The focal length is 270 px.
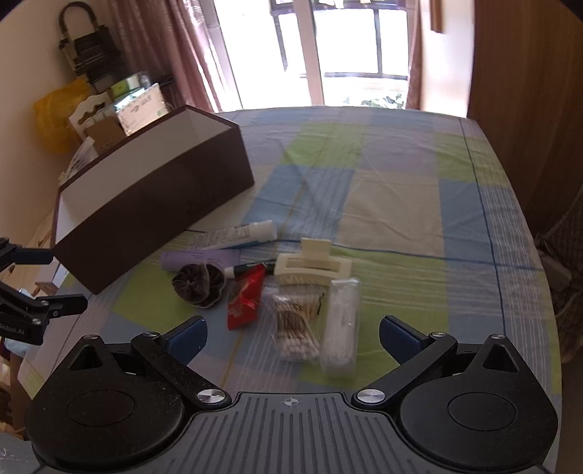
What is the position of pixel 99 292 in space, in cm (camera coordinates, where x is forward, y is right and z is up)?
(36.6, -31.5, -6.6)

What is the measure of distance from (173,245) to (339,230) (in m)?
0.26

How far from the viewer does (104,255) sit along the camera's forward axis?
0.34m

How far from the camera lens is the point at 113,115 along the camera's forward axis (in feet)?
3.00

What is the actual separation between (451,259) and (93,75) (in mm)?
2133

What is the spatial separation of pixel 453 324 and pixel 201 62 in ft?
5.79

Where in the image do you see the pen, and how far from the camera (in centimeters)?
[251, 269], 31.8 centimeters

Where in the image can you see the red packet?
(246,301)

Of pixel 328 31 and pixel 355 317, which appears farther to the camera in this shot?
pixel 328 31

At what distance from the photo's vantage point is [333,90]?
246.2 cm

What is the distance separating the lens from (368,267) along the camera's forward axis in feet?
1.06

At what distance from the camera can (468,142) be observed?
458 mm

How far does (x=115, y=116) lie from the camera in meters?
0.92

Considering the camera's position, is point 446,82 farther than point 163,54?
No

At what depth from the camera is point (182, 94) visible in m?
1.36

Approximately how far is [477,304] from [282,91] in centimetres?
205.8

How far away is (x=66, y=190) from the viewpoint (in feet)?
1.38

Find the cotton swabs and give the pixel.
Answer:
(296, 328)

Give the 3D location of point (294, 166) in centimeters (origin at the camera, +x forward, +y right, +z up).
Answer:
(47.9, 0.7, 15.8)

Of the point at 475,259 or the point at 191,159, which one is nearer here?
the point at 475,259
